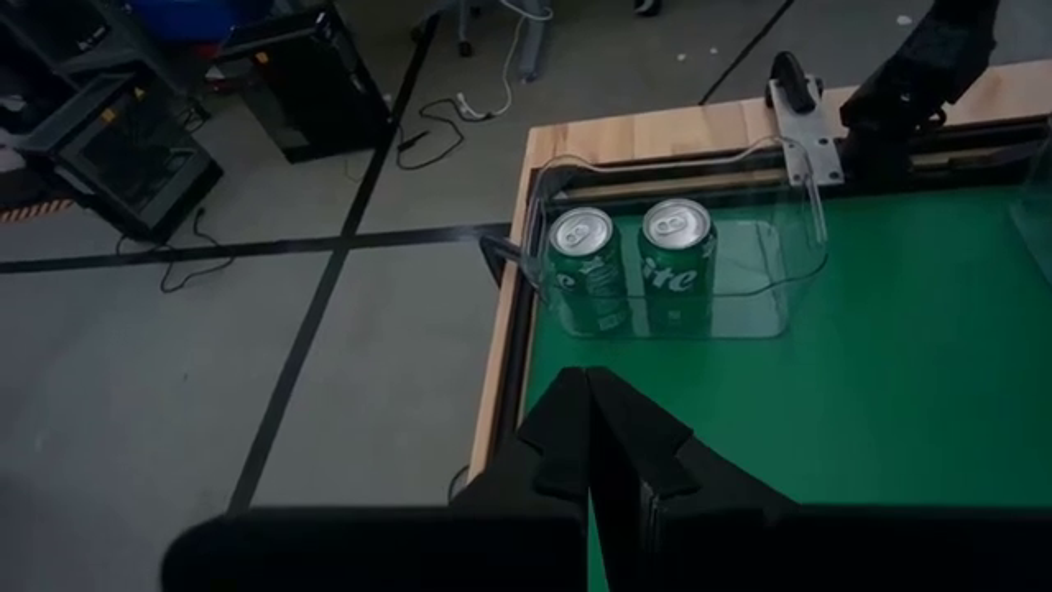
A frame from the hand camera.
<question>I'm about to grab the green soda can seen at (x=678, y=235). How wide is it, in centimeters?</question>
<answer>6.0 cm</answer>
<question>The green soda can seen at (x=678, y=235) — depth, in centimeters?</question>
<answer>43.3 cm</answer>
